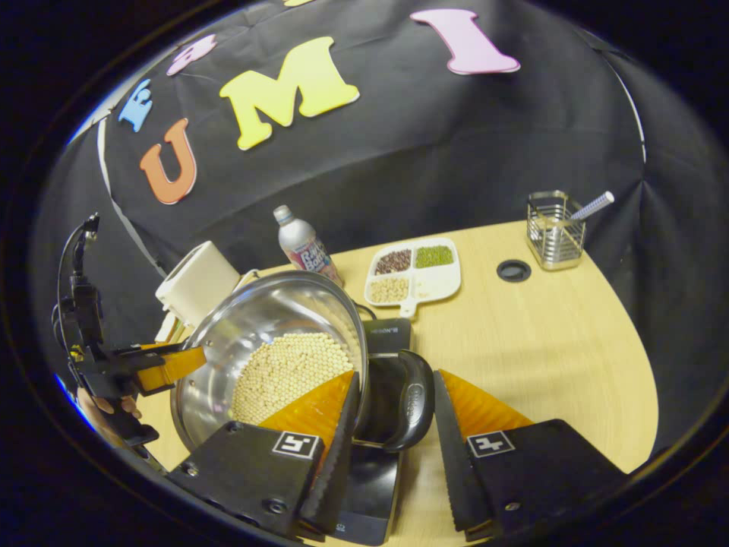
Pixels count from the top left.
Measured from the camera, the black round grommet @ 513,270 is 32.6 cm away.
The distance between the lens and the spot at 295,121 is 48.7 cm.
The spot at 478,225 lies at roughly 56.4 cm from the camera.
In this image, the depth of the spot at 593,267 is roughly 25.0 cm.
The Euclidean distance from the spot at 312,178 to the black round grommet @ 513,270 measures 52.4 cm.
